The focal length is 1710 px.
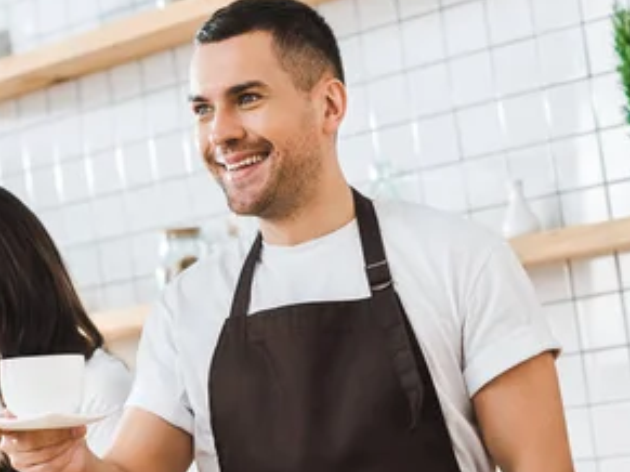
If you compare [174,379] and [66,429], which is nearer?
[66,429]

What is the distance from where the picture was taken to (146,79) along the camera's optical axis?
4.41 metres

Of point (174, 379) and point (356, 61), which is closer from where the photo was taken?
point (174, 379)

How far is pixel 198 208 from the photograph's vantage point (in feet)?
14.1

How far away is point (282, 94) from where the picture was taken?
2415 mm

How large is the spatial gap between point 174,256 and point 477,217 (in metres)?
0.79

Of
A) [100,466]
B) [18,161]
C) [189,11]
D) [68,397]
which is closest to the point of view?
[68,397]

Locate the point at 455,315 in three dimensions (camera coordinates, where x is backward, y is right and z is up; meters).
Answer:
(-2.36, 0.19, -0.11)

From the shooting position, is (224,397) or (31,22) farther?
(31,22)

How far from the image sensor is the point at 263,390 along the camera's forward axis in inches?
95.5

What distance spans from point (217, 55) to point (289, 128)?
146 millimetres

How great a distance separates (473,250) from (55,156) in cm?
245

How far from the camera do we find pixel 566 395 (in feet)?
12.1

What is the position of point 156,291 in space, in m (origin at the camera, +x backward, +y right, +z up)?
(-4.37, -0.41, -0.14)

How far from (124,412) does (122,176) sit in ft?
6.45

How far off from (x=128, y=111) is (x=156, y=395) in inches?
80.3

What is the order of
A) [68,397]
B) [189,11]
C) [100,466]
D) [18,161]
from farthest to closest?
[18,161] → [189,11] → [100,466] → [68,397]

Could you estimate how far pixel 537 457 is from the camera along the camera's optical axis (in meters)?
2.27

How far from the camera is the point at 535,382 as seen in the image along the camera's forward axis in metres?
2.31

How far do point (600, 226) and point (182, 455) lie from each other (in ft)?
4.00

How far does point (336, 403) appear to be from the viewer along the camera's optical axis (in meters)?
2.39

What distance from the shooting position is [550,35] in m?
3.69

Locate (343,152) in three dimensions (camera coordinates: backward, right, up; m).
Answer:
(-4.01, 0.07, 0.19)
